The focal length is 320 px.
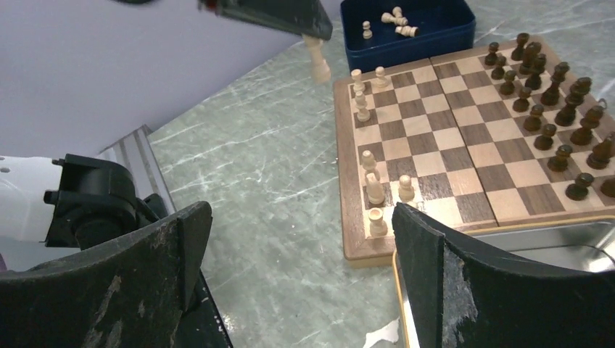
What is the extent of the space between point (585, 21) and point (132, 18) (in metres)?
0.680

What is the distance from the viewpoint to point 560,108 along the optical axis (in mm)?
342

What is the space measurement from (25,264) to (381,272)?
50.8cm

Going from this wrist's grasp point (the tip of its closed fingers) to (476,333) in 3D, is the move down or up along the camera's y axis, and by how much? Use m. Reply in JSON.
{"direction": "down", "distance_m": 0.019}

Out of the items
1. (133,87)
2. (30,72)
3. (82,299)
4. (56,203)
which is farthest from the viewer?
(133,87)

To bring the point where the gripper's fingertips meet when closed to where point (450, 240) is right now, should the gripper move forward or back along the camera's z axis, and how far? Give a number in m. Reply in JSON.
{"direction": "back", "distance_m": 0.055}

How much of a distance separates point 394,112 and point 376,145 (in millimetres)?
58

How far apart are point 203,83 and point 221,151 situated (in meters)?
0.195

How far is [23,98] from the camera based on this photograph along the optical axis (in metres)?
0.475

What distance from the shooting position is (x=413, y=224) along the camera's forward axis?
0.120 metres

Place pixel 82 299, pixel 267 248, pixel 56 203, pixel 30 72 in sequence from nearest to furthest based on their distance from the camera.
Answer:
pixel 82 299
pixel 56 203
pixel 267 248
pixel 30 72

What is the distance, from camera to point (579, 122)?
12.83 inches

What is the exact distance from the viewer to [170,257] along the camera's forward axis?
108 millimetres

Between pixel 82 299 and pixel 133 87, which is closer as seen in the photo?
pixel 82 299

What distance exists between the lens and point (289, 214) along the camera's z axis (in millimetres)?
385

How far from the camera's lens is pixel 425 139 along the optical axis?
1.201ft

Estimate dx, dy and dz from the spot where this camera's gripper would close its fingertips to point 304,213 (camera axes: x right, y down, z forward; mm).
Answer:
(-4, 30, 230)

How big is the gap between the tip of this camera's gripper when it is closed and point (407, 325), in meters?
0.159

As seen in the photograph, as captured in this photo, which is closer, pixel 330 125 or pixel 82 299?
pixel 82 299

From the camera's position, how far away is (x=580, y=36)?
1.424ft

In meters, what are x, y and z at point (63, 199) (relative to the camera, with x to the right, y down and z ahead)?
(-0.212, 0.022, 0.265)

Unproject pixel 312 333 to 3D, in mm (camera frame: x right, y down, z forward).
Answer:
(-1, 151, 295)

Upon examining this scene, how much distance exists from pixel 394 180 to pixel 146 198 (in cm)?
35.1

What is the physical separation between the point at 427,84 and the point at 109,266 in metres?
0.424

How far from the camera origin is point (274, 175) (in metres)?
0.431

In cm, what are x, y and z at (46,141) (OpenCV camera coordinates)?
(-44.8, -5.3, 52.1)

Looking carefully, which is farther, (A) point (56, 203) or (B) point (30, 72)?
(B) point (30, 72)
